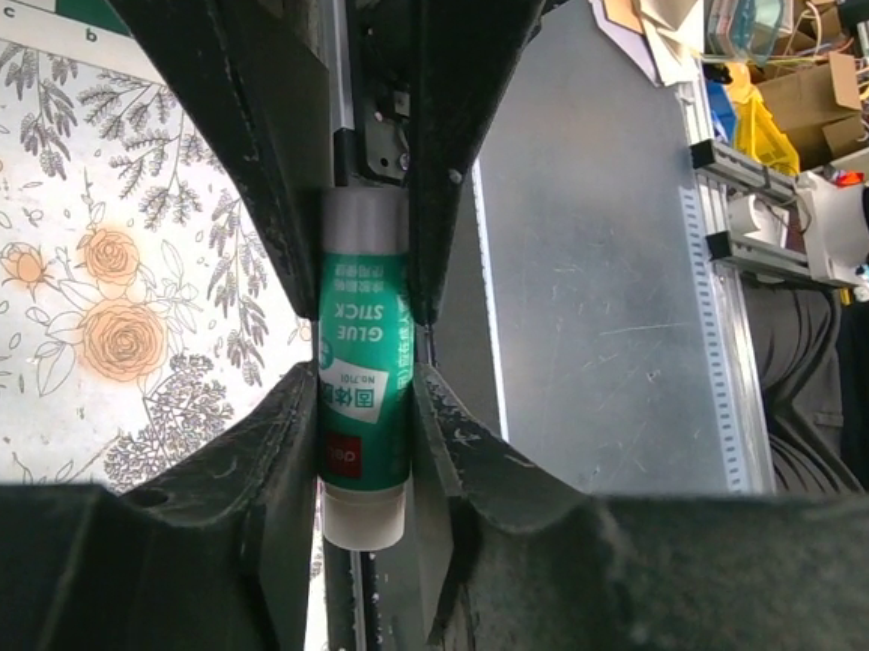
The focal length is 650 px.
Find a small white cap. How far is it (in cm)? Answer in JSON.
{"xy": [364, 514], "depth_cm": 13.2}
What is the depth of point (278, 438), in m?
0.097
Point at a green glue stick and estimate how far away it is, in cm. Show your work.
Position in the image: (364, 308)
Edges: (366, 188), (366, 551)
Apparent span = 551 − 188 = 363 px
Actual span ≈ 7.4 cm
Distance from the camera = focal length × actual span / apparent span = 650 × 7.4 / 363 = 13.3 cm
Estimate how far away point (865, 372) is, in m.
0.943
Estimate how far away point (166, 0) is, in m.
0.081
